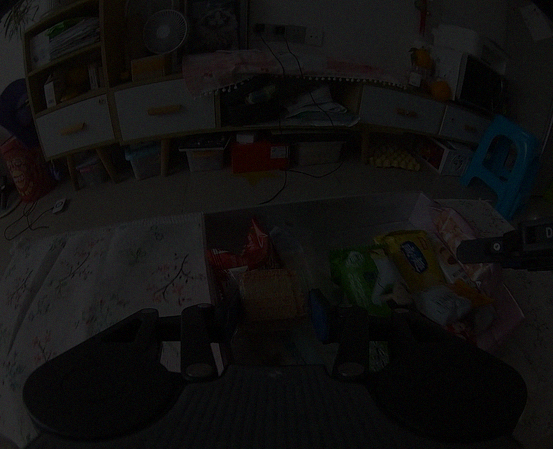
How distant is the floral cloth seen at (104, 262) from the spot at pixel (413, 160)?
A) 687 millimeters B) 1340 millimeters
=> B) 1340 millimeters
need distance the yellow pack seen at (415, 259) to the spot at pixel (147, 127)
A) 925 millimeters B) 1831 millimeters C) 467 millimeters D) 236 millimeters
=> A) 925 millimeters
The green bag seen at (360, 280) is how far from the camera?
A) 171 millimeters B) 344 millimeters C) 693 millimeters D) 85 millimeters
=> A) 171 millimeters
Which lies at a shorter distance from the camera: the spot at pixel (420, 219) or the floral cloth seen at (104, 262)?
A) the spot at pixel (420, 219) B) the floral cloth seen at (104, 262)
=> B) the floral cloth seen at (104, 262)
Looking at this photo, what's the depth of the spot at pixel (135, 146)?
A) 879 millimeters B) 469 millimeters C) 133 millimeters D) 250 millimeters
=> A) 879 millimeters
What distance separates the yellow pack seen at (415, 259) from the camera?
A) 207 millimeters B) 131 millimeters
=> A) 207 millimeters
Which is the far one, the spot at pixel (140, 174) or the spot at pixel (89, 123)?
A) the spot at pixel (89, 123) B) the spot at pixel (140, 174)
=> B) the spot at pixel (140, 174)
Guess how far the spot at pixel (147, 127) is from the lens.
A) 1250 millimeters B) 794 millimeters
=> B) 794 millimeters
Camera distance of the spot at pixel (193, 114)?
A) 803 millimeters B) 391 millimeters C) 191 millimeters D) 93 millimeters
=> A) 803 millimeters
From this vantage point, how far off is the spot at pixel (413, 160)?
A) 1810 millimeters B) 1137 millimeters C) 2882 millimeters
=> B) 1137 millimeters
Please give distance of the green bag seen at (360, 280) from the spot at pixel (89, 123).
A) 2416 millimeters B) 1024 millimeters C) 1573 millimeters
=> B) 1024 millimeters
